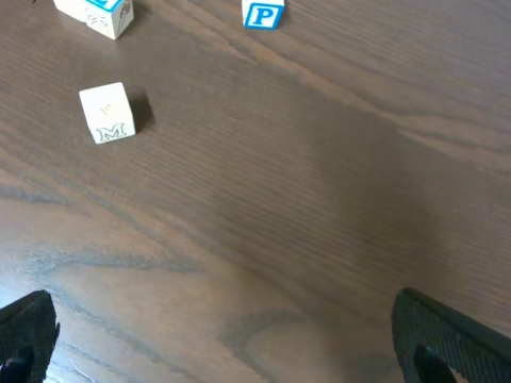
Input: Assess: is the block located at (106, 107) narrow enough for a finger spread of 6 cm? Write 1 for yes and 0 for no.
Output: 1
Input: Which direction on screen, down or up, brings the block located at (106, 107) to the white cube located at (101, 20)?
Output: Up
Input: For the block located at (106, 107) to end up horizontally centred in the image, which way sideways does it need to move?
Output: Right
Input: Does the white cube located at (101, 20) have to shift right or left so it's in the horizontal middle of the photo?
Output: Right
